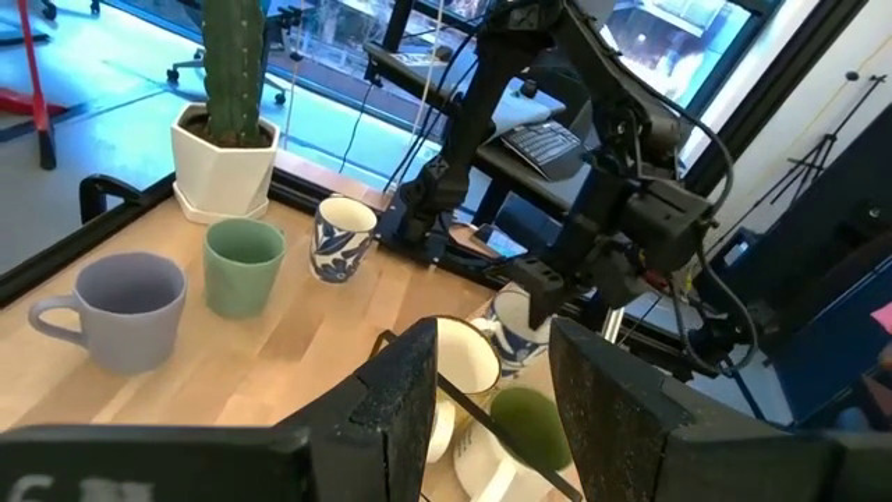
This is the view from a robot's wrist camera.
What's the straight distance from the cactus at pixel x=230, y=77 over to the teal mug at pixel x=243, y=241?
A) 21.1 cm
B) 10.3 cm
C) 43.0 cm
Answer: A
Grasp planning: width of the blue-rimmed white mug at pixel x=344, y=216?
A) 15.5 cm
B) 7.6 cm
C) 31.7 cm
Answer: B
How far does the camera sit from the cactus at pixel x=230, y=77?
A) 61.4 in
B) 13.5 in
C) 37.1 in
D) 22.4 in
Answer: D
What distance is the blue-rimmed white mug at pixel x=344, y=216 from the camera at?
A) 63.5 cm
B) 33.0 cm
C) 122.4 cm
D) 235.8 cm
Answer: A
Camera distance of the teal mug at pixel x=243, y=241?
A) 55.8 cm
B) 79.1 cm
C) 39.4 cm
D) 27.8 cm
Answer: A
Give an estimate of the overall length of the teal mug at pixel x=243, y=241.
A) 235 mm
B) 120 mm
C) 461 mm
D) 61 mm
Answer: B
